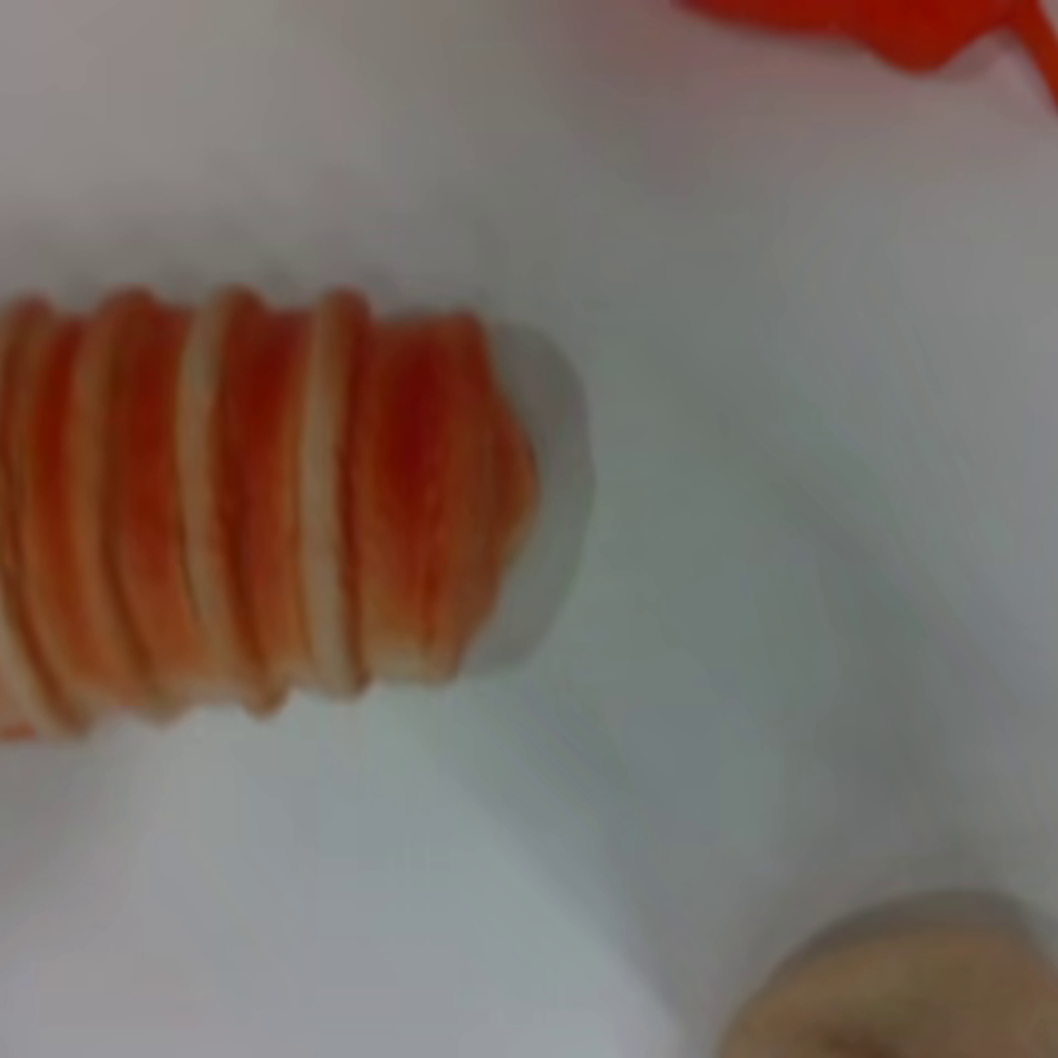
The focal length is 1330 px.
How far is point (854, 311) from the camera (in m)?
0.21
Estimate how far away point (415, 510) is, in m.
0.18
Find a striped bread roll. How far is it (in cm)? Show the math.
Pixel: (206, 519)
Opposite edges: (194, 306), (228, 701)
Span in the image = √((228 − 194)² + (701 − 306)²) = 396 px
Physical span ≈ 5.5 cm
Distance from the camera = focal length × physical span / span in the image = 1330 × 5.5 / 396 = 18.5 cm
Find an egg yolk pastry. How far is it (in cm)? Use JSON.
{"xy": [920, 988], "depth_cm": 19.6}
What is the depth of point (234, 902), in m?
0.21
